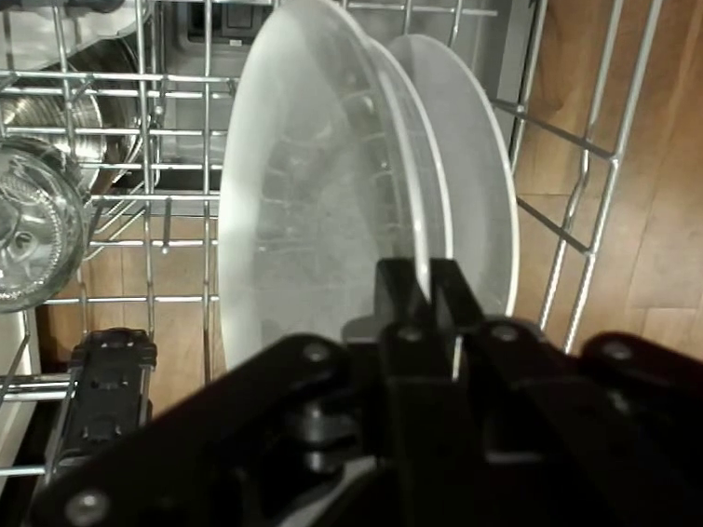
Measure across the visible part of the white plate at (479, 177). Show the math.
Actual size ≈ 14.4 cm
Edges: (428, 37), (513, 307)
Apparent size = √((513 − 428)² + (307 − 37)²) = 283 px
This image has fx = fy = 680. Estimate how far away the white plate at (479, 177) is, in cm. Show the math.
Distance = focal length × actual size / apparent size = 680 × 14.4 / 283 = 34.6 cm
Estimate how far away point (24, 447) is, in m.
0.926
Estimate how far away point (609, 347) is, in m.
0.121
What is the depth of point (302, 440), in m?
0.121
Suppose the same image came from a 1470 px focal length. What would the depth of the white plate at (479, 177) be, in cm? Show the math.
Distance = focal length × actual size / apparent size = 1470 × 14.4 / 283 = 74.8 cm
